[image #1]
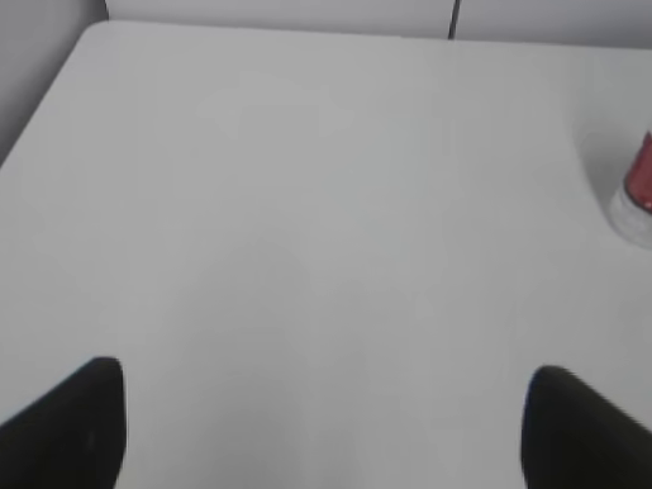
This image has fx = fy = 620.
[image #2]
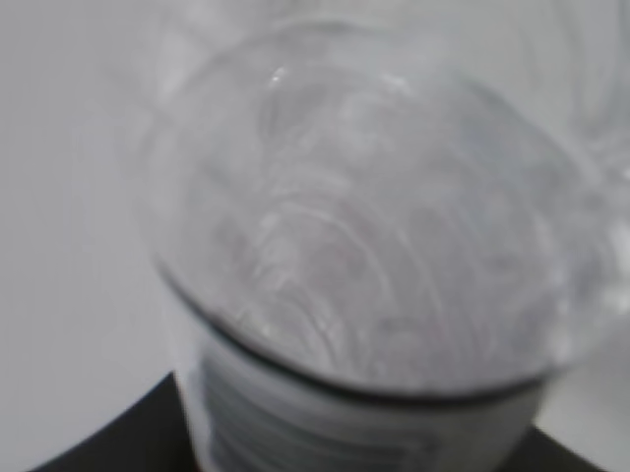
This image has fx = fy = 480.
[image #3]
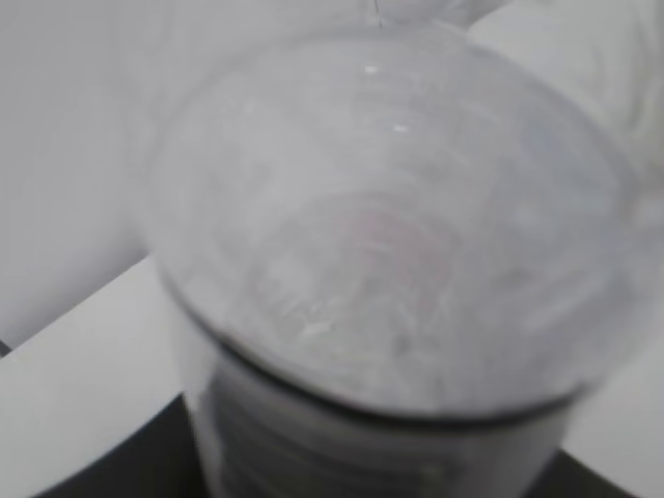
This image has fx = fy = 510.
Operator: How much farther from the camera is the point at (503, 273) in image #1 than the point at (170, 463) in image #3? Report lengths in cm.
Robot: 37
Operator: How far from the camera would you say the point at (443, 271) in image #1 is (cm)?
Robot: 44
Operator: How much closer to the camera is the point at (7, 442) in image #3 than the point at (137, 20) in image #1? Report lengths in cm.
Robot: 47
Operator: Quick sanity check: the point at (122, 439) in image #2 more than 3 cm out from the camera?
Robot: Yes
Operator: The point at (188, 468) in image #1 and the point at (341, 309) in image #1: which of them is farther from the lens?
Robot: point at (341, 309) in image #1
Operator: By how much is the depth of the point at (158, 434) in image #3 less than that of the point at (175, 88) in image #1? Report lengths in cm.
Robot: 53
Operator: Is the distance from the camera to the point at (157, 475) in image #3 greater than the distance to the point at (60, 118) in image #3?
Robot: No
